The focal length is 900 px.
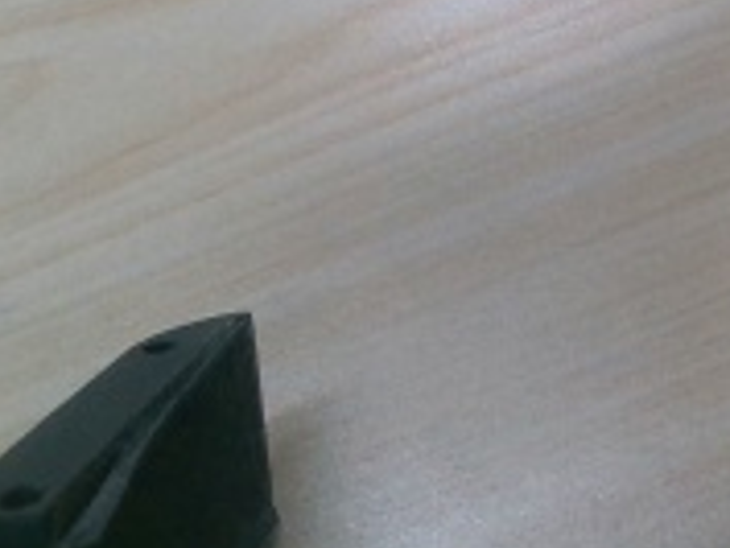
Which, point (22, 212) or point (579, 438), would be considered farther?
point (22, 212)

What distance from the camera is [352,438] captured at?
11.2 cm

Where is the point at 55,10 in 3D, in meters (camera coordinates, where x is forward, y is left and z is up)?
(0.155, 0.048, 0.042)

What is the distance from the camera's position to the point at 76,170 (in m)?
0.139

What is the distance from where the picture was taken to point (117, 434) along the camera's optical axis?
0.072 m

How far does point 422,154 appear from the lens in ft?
0.431

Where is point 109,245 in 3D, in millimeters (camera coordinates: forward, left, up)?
(132, 34, 4)

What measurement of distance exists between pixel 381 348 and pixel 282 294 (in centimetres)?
1.6

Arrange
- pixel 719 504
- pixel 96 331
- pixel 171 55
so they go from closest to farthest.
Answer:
pixel 719 504
pixel 96 331
pixel 171 55

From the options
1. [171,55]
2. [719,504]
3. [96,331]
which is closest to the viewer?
[719,504]

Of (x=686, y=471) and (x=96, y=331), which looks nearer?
(x=686, y=471)

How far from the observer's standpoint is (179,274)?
5.03 inches

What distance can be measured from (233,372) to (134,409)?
14 mm

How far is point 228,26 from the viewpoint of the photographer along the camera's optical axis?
149mm

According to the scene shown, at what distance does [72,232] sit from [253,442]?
5.7 centimetres

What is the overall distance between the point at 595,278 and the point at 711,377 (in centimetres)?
2.0

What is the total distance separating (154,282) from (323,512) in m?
0.041

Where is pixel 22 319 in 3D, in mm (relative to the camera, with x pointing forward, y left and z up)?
(128, 44, -6)

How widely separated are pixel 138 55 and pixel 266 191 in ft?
0.113

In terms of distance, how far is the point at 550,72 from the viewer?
13.5 cm

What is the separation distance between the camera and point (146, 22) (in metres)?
0.152

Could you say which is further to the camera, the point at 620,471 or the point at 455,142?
the point at 455,142

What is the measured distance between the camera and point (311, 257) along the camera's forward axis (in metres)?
0.126
